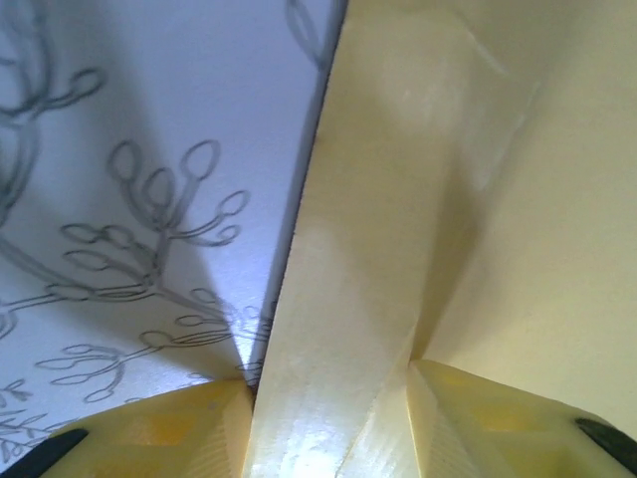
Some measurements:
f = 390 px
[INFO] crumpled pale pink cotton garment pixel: not in view
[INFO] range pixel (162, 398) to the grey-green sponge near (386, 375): not in this picture
[INFO] the paper box near (478, 199) camera distance: 6.8 centimeters
